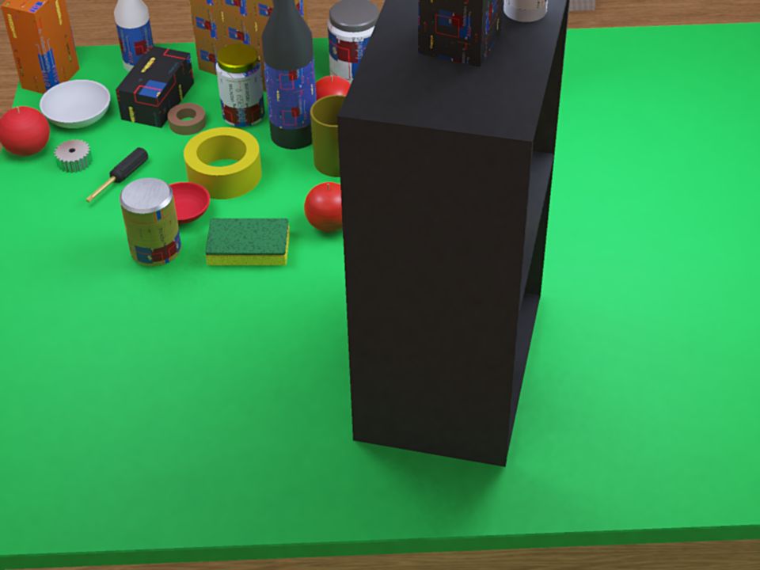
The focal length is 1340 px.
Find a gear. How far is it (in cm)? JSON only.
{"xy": [73, 156], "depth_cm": 205.6}
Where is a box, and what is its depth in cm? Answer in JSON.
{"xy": [40, 43], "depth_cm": 212.6}
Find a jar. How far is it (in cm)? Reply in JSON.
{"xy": [349, 35], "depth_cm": 211.6}
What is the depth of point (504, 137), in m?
1.294
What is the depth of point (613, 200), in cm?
199.8
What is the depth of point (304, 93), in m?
2.028
